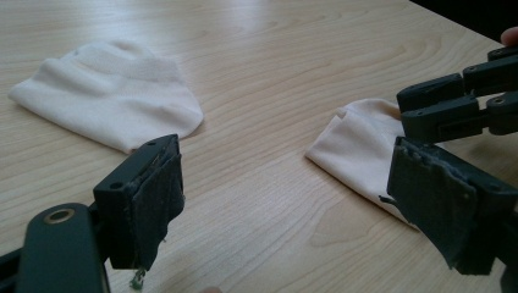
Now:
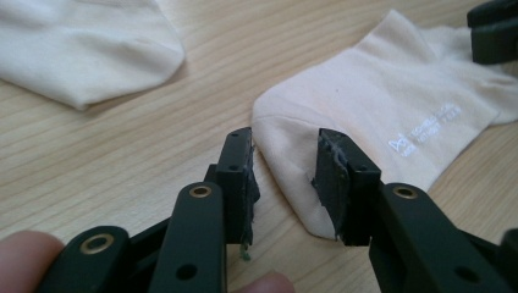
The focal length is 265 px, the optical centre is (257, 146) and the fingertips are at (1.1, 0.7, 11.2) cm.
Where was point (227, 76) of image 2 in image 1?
[235, 131]
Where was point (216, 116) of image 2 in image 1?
[227, 161]
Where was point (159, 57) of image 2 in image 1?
[185, 117]
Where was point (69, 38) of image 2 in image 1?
[122, 103]
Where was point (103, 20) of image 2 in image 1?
[145, 90]
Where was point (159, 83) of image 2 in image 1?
[184, 136]
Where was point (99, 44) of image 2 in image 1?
[143, 107]
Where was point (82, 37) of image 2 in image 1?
[131, 102]
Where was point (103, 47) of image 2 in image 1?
[145, 109]
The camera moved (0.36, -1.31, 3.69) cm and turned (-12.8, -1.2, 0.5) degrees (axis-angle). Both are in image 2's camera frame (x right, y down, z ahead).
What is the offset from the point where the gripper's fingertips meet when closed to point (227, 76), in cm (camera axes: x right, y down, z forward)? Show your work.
Match in image 1: (235, 131)
Lens distortion: small
Corrected for the turn = (235, 131) rotated by (12.8, 1.2, -0.5) degrees = (239, 70)
Shift in x = 239 - 227 = 12 px
Pixels from centre = 239 - 257 = -18 px
Depth = (focal length * move right - pixels from centre * move ahead) / shift = (265 * 0.36 - (-18) * 3.69) / 12 = (95.4 - (-66.42)) / 12 = 161.82 / 12 = 13.5 cm
Right of the camera = (x - centre x) * depth / focal length = (227 - 257) * 13.5 / 265 = -1.5 cm
Down from the camera = (y - centre y) * depth / focal length = (76 - 146) * 13.5 / 265 = -3.6 cm
Offset = (right, down, depth) - fingertips = (-1.5, -3.6, 13.5) - (1.1, 0.7, 11.2) = (-2.6, -4.3, 2.3) cm
If I closed now, would that point be between the fingertips? no
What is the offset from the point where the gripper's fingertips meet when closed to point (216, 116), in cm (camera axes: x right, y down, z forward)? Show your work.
Match in image 1: (227, 161)
Lens distortion: small
Corrected for the turn = (227, 161) rotated by (12.8, 1.2, -0.5) degrees = (232, 102)
Shift in x = 232 - 216 = 16 px
Pixels from centre = 232 - 257 = -25 px
Depth = (focal length * move right - pixels from centre * move ahead) / shift = (265 * 0.36 - (-25) * 3.69) / 16 = (95.4 - (-92.25)) / 16 = 187.65 / 16 = 11.7 cm
Right of the camera = (x - centre x) * depth / focal length = (216 - 257) * 11.7 / 265 = -1.8 cm
Down from the camera = (y - centre y) * depth / focal length = (116 - 146) * 11.7 / 265 = -1.3 cm
Offset = (right, down, depth) - fingertips = (-1.8, -1.3, 11.7) - (1.1, 0.7, 11.2) = (-2.9, -2.0, 0.5) cm
If I closed now, would that point be between the fingertips? maybe
